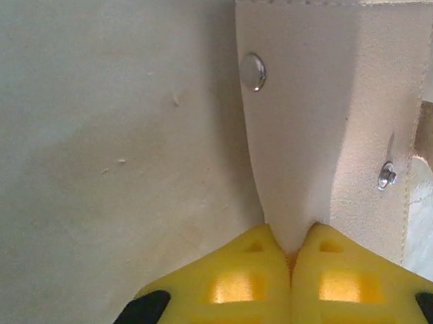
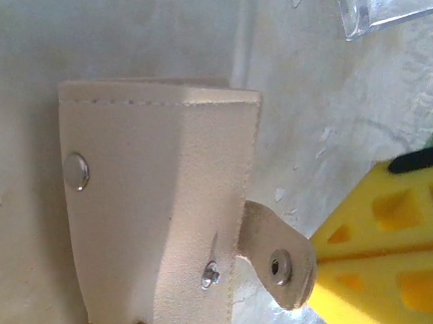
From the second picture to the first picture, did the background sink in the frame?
No.
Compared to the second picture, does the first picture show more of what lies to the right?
No.
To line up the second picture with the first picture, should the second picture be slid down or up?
Up.
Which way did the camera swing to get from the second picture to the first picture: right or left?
Left.
